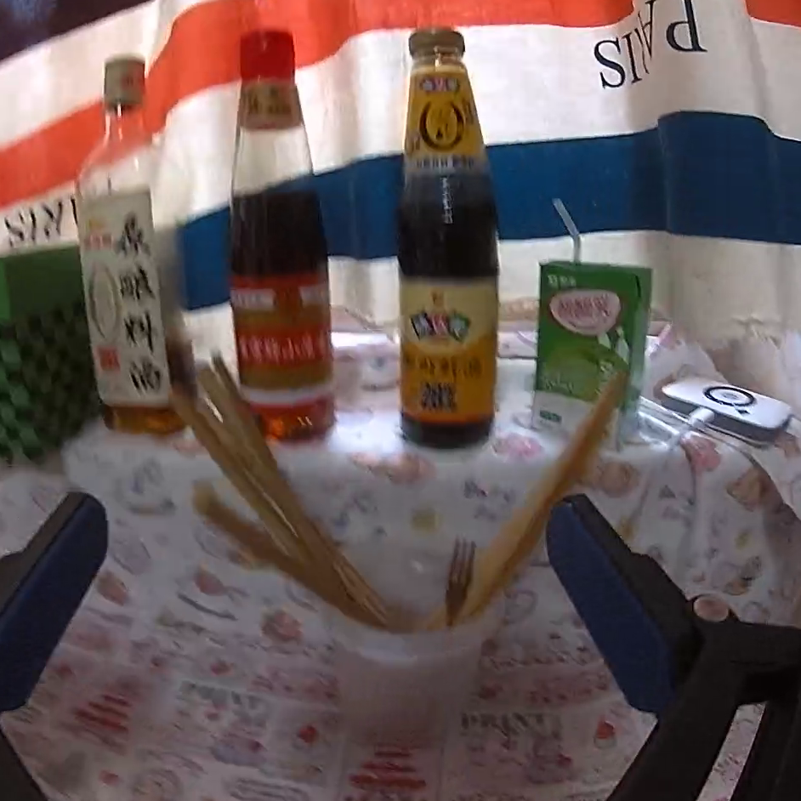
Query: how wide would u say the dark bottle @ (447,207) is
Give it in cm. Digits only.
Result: 5.5
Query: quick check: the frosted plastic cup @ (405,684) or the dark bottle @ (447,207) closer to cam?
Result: frosted plastic cup
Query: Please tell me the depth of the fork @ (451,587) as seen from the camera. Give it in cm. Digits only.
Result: 23.7
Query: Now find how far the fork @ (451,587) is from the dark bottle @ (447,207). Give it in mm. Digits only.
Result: 197
